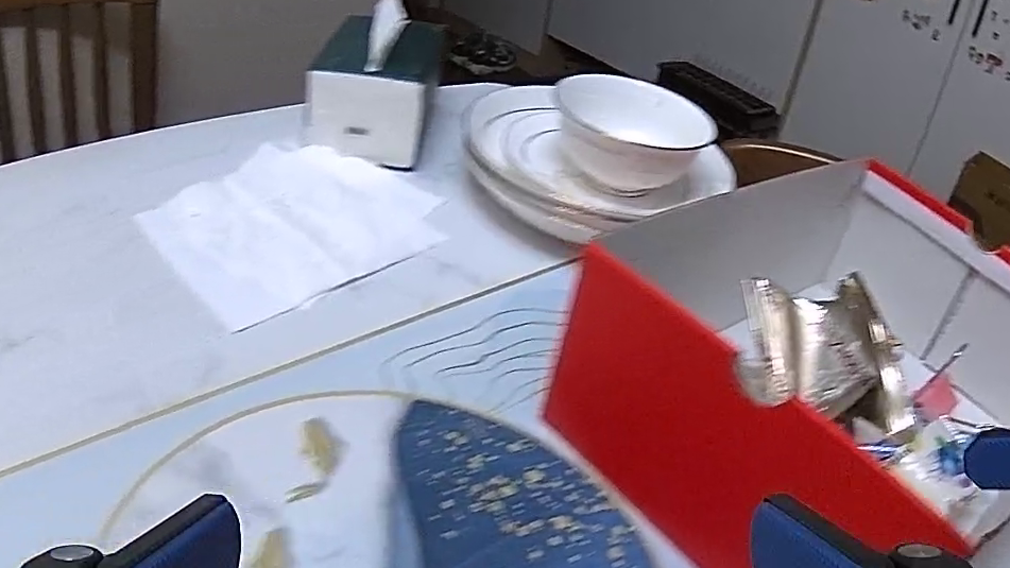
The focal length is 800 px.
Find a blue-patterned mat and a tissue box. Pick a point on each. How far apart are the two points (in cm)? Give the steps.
Blue-patterned mat: at (506, 548), depth: about 34.2 cm
Tissue box: at (374, 98), depth: about 55.9 cm
Offset in the image plane: about 27.5 cm
Depth offset = 55.9 - 34.2 = 21.7 cm
Distance = sqrt(offset in the image plane^2 + depth offset^2) = sqrt(27.5^2 + 21.7^2) = 35.0 cm
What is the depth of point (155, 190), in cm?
52.2
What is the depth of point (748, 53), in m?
2.15
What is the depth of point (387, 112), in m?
0.57
